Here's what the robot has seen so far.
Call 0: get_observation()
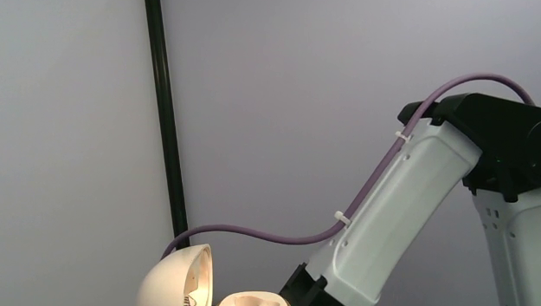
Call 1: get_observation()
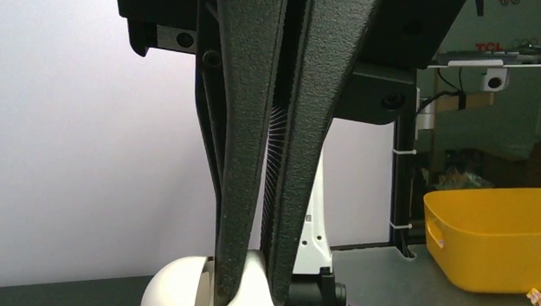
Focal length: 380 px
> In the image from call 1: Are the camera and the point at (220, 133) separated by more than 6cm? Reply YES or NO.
YES
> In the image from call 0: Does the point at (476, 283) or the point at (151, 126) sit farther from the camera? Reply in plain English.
For the point at (476, 283) versus the point at (151, 126), the deeper object is the point at (151, 126).
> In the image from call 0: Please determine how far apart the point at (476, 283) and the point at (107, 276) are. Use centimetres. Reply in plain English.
The 3D distance between the point at (476, 283) and the point at (107, 276) comes to 72.9cm.
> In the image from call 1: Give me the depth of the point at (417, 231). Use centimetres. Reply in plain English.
Measured from the camera, the point at (417, 231) is 80.0cm away.
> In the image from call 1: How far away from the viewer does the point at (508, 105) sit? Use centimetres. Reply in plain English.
The estimated depth of the point at (508, 105) from the camera is 259.8cm.
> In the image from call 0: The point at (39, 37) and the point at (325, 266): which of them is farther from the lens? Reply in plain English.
For the point at (39, 37) versus the point at (325, 266), the deeper object is the point at (39, 37).
